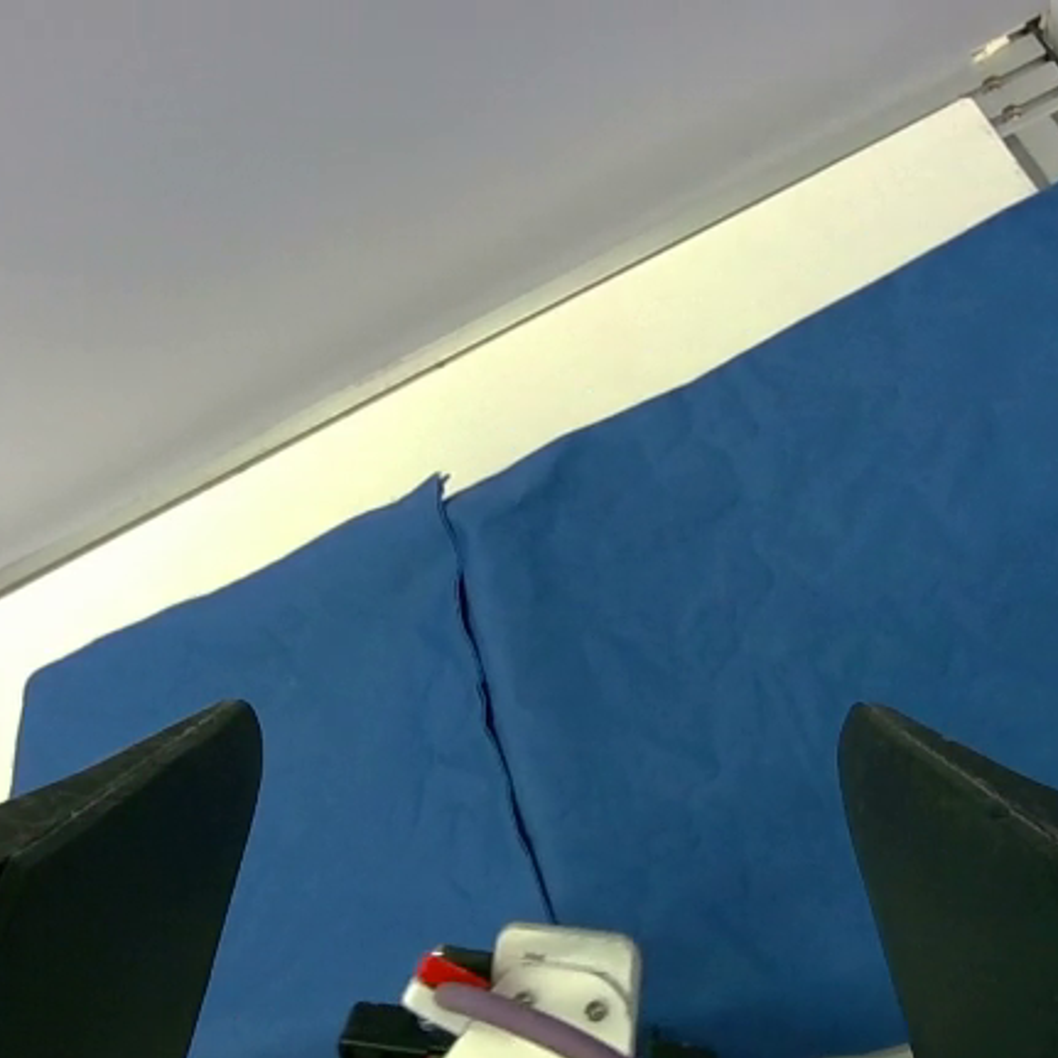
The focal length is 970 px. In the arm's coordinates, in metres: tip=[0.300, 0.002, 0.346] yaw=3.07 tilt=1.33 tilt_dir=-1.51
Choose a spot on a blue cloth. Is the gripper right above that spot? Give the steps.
Blue cloth: pixel (384, 853)
Where the gripper would land: (887, 912)
Offset right in the image ≈ -0.231 m
Offset up in the image ≈ 0.033 m
Image right, in the arm's axes = (cos(yaw), sin(yaw)) = (cos(3.07), sin(3.07)) = (-0.997, 0.072)
Image up, in the arm's axes = (-sin(yaw), cos(yaw)) = (-0.072, -0.997)
Move = offset right × image right + offset up × image up = -0.231 × (-0.997, 0.072) + 0.033 × (-0.072, -0.997) = (0.228, -0.050) m
New position = tip + move = (0.300, 0.002) + (0.228, -0.050) = (0.528, -0.048) m
Length of the move = √(0.228² + (-0.050)²) = 0.233 m
Lined up (within 0.02 m)? 0.233 ≥ 0.02, so no
